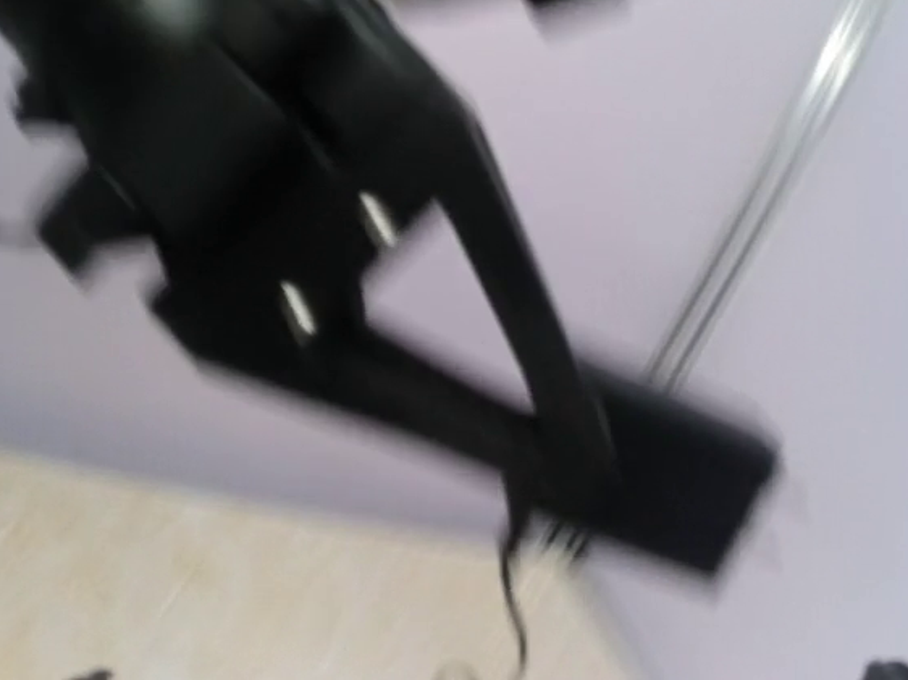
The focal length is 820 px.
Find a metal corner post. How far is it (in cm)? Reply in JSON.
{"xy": [805, 115], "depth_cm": 76.9}
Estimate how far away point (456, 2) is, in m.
0.62
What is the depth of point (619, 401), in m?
0.16
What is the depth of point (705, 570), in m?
0.16
